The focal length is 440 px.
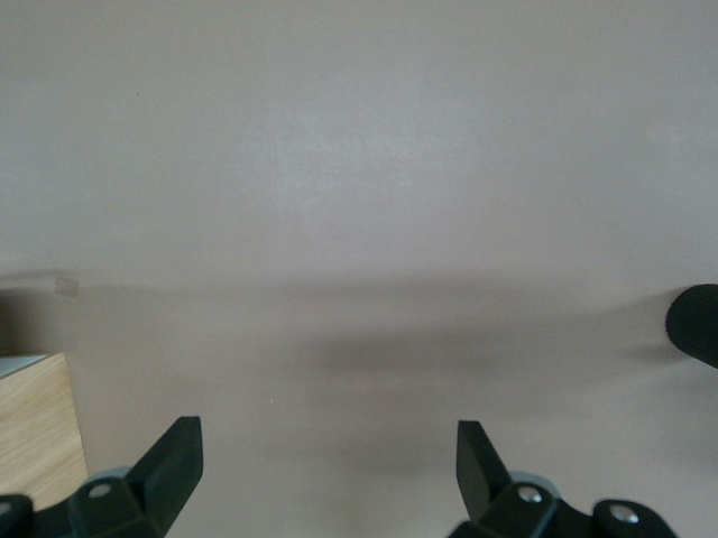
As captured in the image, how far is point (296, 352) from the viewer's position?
0.558 metres

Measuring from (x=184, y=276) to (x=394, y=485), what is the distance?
1.283 ft

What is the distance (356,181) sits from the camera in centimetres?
52.7

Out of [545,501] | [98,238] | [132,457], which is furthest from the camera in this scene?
[132,457]

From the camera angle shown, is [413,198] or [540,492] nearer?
[540,492]

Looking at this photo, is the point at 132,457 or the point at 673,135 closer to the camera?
the point at 673,135

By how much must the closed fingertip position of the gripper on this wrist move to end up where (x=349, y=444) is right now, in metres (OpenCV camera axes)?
(-0.006, 0.171, 0.410)

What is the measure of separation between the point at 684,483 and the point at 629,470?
2.98 inches

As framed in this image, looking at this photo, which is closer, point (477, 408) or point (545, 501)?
point (545, 501)

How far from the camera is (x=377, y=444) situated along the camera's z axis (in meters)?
0.573

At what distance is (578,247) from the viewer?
1.747 ft

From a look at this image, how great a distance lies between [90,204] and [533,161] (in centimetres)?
54.8

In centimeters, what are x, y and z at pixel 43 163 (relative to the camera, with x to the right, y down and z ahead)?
(-39.5, -13.4, 53.2)

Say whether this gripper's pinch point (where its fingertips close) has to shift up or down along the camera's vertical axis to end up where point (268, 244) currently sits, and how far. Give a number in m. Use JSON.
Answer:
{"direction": "up", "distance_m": 0.092}

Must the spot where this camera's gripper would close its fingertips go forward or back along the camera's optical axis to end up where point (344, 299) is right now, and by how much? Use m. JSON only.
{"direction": "forward", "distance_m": 0.384}

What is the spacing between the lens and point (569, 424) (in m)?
0.565

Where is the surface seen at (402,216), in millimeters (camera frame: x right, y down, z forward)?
(49, -66, 532)

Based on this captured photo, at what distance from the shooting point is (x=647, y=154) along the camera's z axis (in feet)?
1.691

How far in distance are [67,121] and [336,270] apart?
1.228ft

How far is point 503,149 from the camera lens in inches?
20.41

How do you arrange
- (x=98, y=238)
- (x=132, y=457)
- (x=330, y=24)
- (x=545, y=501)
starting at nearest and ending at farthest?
(x=545, y=501)
(x=330, y=24)
(x=98, y=238)
(x=132, y=457)

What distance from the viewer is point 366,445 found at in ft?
1.883

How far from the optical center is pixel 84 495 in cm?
10.0

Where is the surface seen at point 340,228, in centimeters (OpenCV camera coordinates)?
(-2.6, -5.3, 53.5)

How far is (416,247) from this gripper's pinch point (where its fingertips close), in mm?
391

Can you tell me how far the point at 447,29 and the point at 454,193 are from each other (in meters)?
0.189
